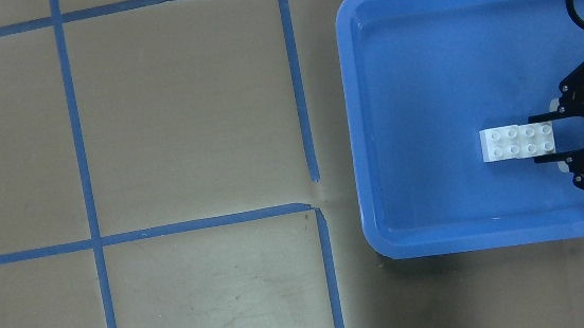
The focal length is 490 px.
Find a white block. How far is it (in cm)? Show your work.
Location: (531, 140)
Edge pixels: (481, 145), (552, 137)
Size in pixels = √((552 - 481)² + (145 - 137)²) = 71 px
True size ≈ 6.7 cm
Depth = focal length · true size / size in pixels = 490 · 6.7 / 71 = 46.2 cm
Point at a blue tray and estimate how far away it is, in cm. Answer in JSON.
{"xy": [452, 55], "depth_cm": 49.9}
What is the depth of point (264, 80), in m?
0.512
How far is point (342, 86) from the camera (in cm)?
50.8
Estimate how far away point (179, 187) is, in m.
0.520
